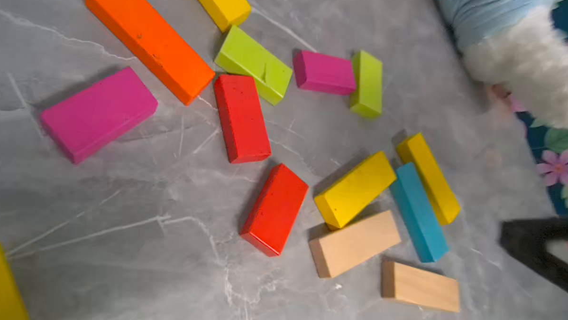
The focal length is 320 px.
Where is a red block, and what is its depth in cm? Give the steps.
Position in the image: (266, 229)
Edge pixels: (258, 248), (295, 174)
Apparent size = sqrt((295 - 258)^2 + (248 - 174)^2) = 83 px
Physical size ≈ 6.1 cm
Depth = focal length * physical size / apparent size = 320 * 6.1 / 83 = 23.5 cm
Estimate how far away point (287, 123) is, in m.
0.271
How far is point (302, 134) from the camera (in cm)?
27.6
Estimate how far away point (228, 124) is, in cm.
22.9
